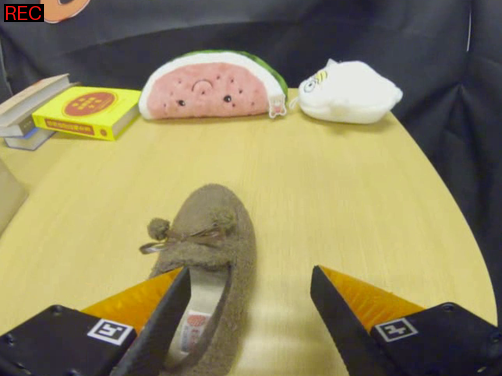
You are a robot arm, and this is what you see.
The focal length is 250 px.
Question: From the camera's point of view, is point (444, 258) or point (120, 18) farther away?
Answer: point (120, 18)

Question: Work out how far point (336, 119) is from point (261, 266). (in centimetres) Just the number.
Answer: 34.5

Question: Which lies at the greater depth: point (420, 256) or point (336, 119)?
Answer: point (336, 119)

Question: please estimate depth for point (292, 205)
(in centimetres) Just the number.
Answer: 32.5

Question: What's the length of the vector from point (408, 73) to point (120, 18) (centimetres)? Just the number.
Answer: 95.0

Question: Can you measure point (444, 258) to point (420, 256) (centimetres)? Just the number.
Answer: 3.7

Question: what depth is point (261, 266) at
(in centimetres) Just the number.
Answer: 25.9

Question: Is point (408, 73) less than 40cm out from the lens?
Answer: no

